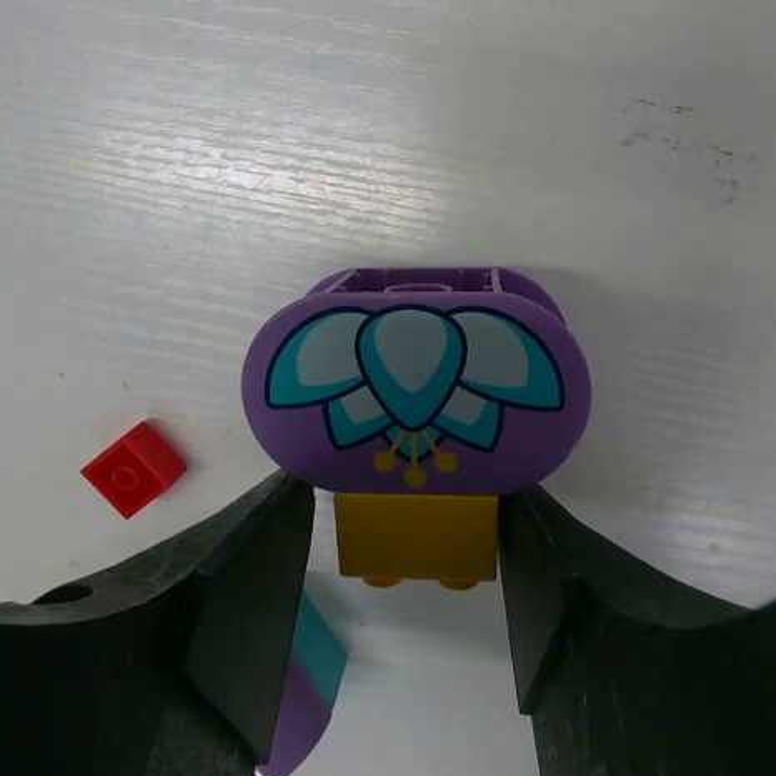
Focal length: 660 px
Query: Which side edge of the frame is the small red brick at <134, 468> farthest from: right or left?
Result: Right
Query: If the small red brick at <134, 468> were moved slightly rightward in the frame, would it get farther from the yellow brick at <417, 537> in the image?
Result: No
